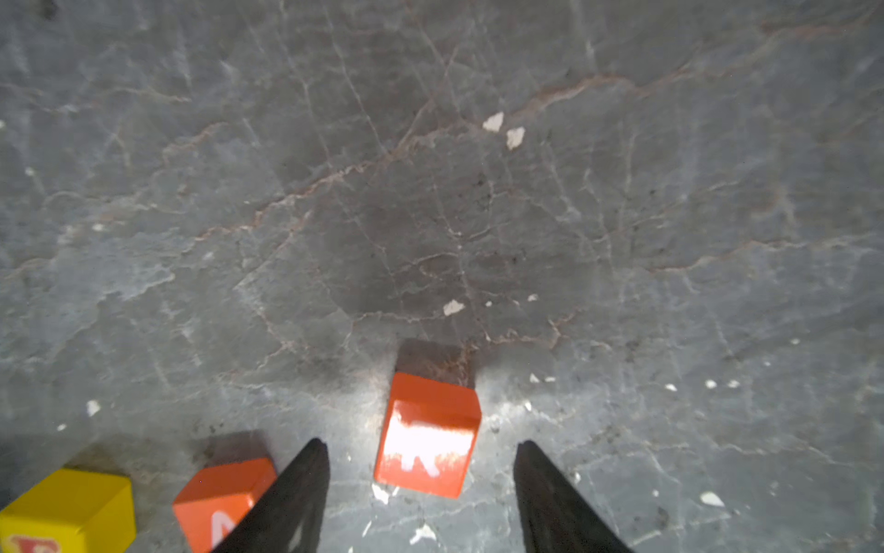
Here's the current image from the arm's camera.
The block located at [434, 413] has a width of 3 cm.
